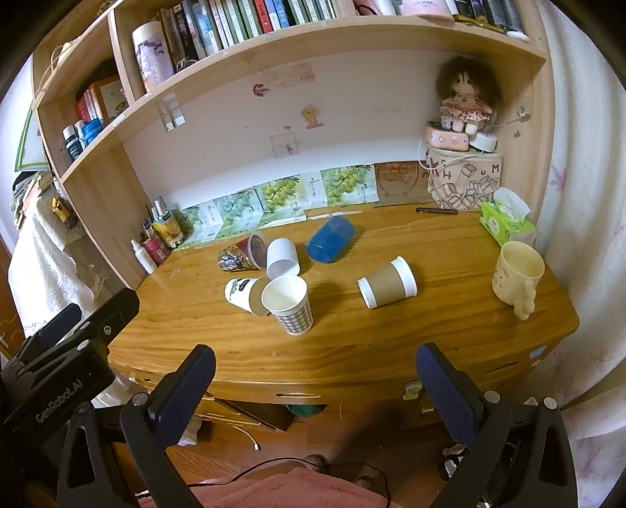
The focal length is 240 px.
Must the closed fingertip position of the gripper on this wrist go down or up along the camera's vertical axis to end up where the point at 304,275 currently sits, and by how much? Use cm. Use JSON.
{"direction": "up", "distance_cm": 3.8}

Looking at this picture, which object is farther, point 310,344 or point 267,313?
point 267,313

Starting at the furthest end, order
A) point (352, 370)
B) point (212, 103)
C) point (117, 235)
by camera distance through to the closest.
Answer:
point (117, 235) → point (212, 103) → point (352, 370)

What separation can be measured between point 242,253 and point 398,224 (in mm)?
381

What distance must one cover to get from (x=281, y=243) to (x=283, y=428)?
82.1 cm

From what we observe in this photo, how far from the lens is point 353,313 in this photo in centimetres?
41.6

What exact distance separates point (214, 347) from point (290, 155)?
0.543 metres

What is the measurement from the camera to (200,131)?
56.6 cm

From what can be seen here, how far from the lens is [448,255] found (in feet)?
1.509

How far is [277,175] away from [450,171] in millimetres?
486

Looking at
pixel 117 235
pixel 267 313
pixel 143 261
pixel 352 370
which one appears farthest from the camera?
pixel 143 261

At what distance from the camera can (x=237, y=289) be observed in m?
0.437

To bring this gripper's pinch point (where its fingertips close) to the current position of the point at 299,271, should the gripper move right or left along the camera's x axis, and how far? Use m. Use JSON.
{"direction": "left", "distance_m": 0.040}

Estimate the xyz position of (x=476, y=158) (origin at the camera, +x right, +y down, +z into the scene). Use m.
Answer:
(0.389, -0.290, 0.443)

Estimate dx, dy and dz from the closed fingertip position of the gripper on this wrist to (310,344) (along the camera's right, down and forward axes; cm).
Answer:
(-1.3, 7.6, 26.1)

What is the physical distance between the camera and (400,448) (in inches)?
29.61

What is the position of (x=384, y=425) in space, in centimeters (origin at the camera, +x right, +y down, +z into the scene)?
(28.3, 62.5, 84.3)

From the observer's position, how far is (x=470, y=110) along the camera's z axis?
386 millimetres

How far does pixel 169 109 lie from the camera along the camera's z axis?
0.489m

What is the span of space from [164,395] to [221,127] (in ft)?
2.374

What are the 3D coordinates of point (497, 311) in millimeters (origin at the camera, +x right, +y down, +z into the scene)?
(317, 62, 336)

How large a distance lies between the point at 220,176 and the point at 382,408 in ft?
3.569

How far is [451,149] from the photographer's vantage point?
47.0 centimetres

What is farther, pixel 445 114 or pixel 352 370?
pixel 445 114

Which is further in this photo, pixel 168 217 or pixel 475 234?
pixel 168 217

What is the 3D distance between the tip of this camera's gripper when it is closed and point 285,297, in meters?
0.257

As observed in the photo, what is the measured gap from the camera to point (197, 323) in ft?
1.567
